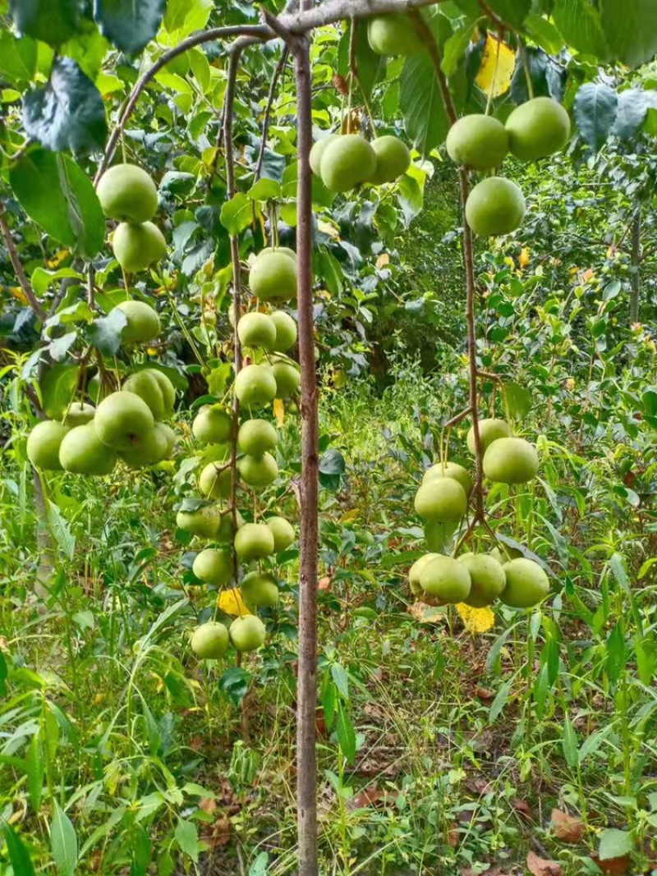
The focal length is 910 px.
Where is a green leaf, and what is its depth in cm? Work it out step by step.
Pixel: (61, 199)
Edges: (25, 155), (100, 249)
Span in the image = sqrt((100 - 25)^2 + (249 - 155)^2) = 120 px
Actual span ≈ 10.9 cm
Distance from the camera = focal length * actual span / span in the image = 910 * 10.9 / 120 = 82.7 cm
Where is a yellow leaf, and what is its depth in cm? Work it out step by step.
Pixel: (496, 67)
Edges: (493, 96), (498, 39)
Span in the image = sqrt((498 - 493)^2 + (96 - 39)^2) = 57 px
Actual span ≈ 5.8 cm
Distance from the camera = focal length * actual span / span in the image = 910 * 5.8 / 57 = 92.6 cm
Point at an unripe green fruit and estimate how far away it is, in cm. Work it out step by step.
Pixel: (477, 142)
Edges: (447, 139), (508, 144)
Span in the image = sqrt((508 - 447)^2 + (144 - 139)^2) = 61 px
Actual span ≈ 5.6 cm
Distance from the camera = focal length * actual span / span in the image = 910 * 5.6 / 61 = 83.5 cm
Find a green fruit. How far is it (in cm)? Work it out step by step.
Pixel: (538, 129)
Edges: (511, 149), (563, 108)
Span in the image = sqrt((563 - 511)^2 + (149 - 108)^2) = 66 px
Actual span ≈ 6.0 cm
Distance from the camera = focal length * actual span / span in the image = 910 * 6.0 / 66 = 82.7 cm
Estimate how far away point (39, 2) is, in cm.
65.7
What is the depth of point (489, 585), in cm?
98.2
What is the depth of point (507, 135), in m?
0.844
